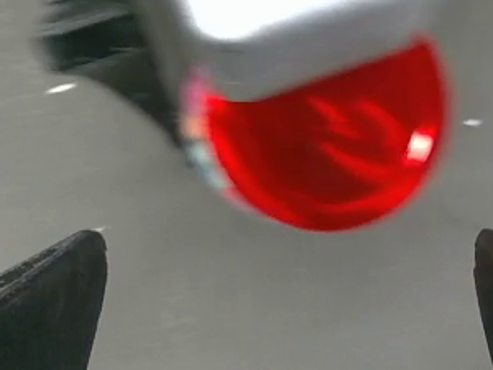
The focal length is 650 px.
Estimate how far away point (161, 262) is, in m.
0.28
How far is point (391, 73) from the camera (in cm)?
16.7
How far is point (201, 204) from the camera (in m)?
0.28
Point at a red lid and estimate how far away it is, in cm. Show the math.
Pixel: (326, 155)
Edge pixels: (225, 174), (445, 120)
Apparent span = √((445 - 225)² + (174 - 120)²) = 227 px
Physical span ≈ 5.9 cm
Distance = focal length · physical span / apparent span = 650 · 5.9 / 227 = 16.9 cm
